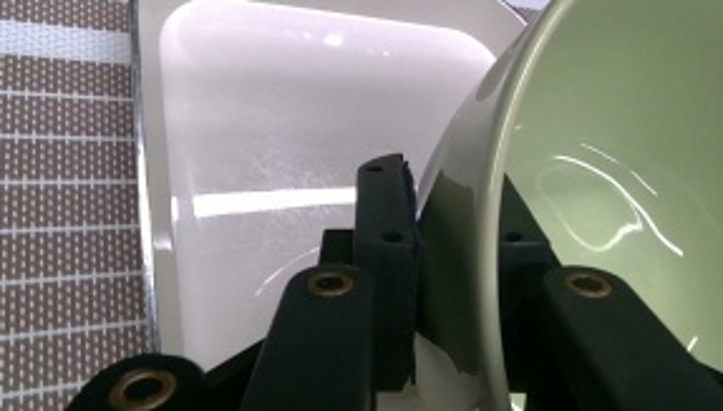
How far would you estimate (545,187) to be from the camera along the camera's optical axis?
14.5cm

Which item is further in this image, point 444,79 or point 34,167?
point 444,79

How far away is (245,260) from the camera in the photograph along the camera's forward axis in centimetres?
15.3

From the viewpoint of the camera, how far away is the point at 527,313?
0.071 metres

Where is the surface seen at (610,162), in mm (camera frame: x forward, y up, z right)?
(141, 11, 66)

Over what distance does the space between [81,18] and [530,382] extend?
0.520ft

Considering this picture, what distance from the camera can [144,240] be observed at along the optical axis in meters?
0.129

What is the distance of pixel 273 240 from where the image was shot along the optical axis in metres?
0.158

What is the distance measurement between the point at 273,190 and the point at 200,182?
21 millimetres

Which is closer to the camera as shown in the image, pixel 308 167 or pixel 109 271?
pixel 109 271

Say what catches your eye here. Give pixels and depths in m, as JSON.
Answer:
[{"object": "dish", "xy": [285, 99], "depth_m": 0.177}]

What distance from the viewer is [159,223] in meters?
0.148

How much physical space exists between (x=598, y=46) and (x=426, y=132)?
0.084 metres

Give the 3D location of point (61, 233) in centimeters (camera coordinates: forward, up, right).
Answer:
(14.0, -0.7, -7.5)

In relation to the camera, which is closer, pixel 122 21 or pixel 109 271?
pixel 109 271

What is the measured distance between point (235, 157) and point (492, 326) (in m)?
0.113

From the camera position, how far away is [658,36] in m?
0.114

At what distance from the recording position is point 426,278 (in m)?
0.085
